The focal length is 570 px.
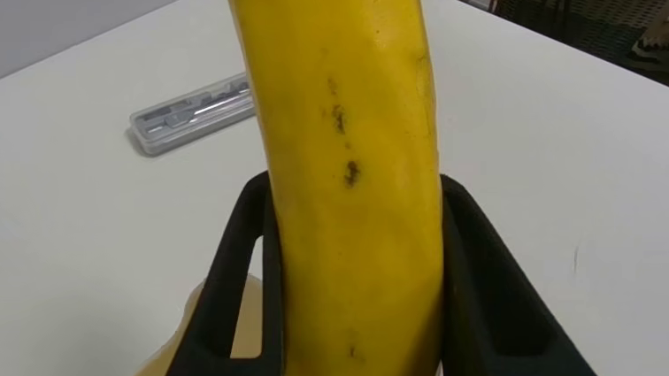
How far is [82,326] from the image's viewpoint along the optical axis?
0.959ft

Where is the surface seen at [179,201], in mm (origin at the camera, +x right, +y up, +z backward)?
(-98, -8, -355)

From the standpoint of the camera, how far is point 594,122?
41.9cm

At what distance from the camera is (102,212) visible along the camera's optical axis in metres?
0.347

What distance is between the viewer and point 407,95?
0.092 metres

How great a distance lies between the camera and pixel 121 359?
279mm

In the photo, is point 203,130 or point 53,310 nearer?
point 53,310

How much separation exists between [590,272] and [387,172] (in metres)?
0.272

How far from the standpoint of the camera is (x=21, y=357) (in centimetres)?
27.9

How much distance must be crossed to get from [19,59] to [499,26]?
407mm

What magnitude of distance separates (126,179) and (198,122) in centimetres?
6.3

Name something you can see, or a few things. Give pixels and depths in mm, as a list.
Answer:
- banana (347, 161): 92 mm

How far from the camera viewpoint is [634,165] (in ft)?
1.267

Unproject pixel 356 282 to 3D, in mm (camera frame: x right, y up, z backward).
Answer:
(3, -16, -96)

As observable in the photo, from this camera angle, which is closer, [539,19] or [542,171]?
[542,171]

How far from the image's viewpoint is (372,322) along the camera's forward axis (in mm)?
98

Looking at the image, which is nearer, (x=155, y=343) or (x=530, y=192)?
(x=155, y=343)

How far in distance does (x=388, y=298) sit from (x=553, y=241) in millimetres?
270
